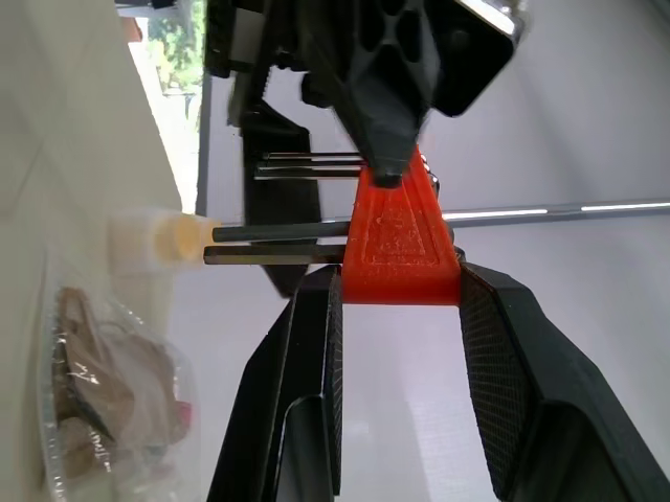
(1) Straight-line distance, the surface at (30,409) to the surface at (113,232), in inches? A rough figure will do.
Solution: 8
(2) What distance is the surface at (113,232) from the camera at, in inches? A rough figure will do.
Solution: 17
(3) What distance separates the surface at (369,92) from the camera, in inches? A rough figure will do.
Solution: 3
(4) Given the surface at (110,419) and the surface at (476,373), return the one closer to the camera.
Solution: surface at (476,373)
